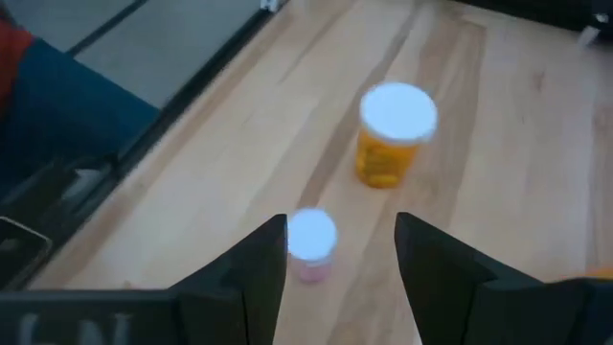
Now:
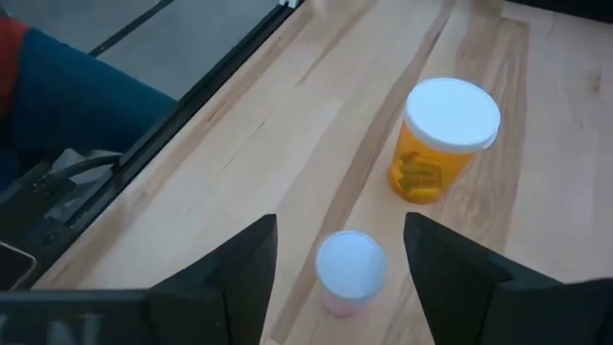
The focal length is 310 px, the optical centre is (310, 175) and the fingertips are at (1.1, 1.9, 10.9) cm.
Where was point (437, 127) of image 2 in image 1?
[386, 126]
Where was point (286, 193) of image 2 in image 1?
[266, 181]
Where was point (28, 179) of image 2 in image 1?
[41, 173]
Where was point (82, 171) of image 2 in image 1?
[84, 165]
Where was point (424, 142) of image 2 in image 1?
[376, 138]
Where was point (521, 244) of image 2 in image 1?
[464, 219]
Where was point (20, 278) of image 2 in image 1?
[37, 256]
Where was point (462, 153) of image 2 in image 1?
[407, 147]
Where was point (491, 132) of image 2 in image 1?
[429, 128]
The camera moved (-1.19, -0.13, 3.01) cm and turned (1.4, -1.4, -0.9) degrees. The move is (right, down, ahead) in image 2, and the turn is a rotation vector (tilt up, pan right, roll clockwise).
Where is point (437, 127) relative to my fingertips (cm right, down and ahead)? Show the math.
Match in image 1: (386, 126)
Lens distortion: small
Without the rotation = (386, 126) rotated by (-1.4, 1.4, 0.9) degrees = (395, 135)
Shift in x = 395 - 437 = -42 px
Pixels from centre = 395 - 310 = 85 px
Depth = (focal length · move right - pixels from centre · move ahead) / shift = (310 · (-1.19) - 85 · 3.01) / (-42) = (-368.9 - 255.85) / (-42) = -624.75 / (-42) = 14.9 cm
Right of the camera = (x - centre x) · depth / focal length = (437 - 310) · 14.9 / 310 = 6.1 cm
Down from the camera = (y - centre y) · depth / focal length = (127 - 175) · 14.9 / 310 = -2.3 cm
Offset = (right, down, depth) - fingertips = (6.1, -2.3, 14.9) - (1.1, 1.9, 10.9) = (5.0, -4.2, 4.0) cm
Between the fingers? no
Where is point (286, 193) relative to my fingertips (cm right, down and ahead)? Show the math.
Match in image 1: (266, 181)
Lens distortion: small, but the parallax is too slight for a reliable depth
Depth ≈ 19.9 cm
Right of the camera = (x - centre x) · depth / focal length = (286 - 310) · 19.9 / 310 = -1.5 cm
Down from the camera = (y - centre y) · depth / focal length = (193 - 175) · 19.9 / 310 = 1.2 cm
Offset = (right, down, depth) - fingertips = (-1.5, 1.2, 19.9) - (1.1, 1.9, 10.9) = (-2.6, -0.7, 9.0) cm
Between the fingers? no
